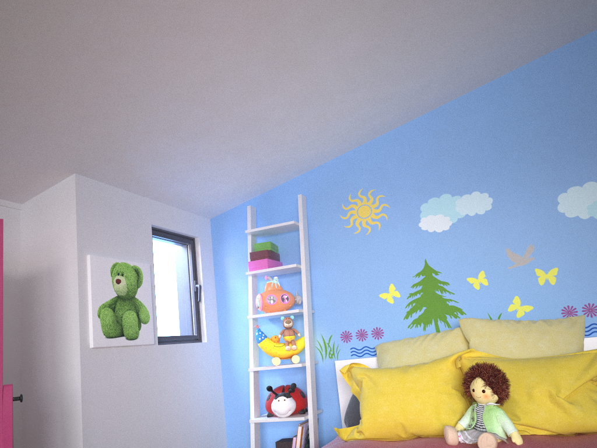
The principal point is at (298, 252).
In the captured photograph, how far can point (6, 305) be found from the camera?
245cm

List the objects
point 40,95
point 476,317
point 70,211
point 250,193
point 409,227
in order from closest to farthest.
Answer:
point 40,95 < point 70,211 < point 476,317 < point 409,227 < point 250,193

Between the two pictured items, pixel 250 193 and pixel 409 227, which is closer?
pixel 409 227

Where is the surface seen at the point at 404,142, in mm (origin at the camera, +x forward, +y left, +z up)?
(3134, -642, 666)

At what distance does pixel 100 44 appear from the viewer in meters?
1.77

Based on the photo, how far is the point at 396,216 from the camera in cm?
310

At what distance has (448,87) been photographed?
2.89 meters

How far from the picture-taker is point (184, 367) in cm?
305

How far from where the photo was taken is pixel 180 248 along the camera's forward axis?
3.32 metres

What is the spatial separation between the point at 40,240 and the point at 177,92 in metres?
1.04

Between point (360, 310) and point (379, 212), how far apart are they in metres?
0.61

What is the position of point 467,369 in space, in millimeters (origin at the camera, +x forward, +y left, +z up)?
(2276, -744, -516)

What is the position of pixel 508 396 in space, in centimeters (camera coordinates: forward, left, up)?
(201, -82, -56)

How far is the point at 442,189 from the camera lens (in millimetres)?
3010

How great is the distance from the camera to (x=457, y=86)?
9.55 feet

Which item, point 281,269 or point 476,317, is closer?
point 476,317

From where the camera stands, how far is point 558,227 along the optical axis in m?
2.75

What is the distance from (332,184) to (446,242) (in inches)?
31.8

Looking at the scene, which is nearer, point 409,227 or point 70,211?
point 70,211

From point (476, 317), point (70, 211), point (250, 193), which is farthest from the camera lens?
point (250, 193)

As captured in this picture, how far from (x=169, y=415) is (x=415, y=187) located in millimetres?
1919

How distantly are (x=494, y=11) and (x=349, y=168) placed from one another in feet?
3.98

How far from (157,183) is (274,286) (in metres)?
0.90
